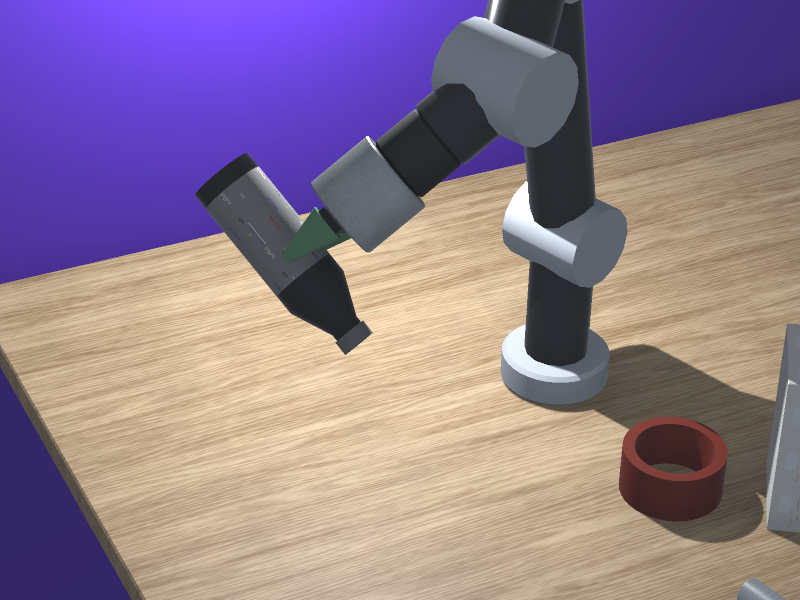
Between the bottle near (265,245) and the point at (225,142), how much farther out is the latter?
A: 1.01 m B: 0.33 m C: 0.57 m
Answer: C
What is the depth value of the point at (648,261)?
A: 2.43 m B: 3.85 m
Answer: A
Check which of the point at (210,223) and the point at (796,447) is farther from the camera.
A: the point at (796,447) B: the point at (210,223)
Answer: B
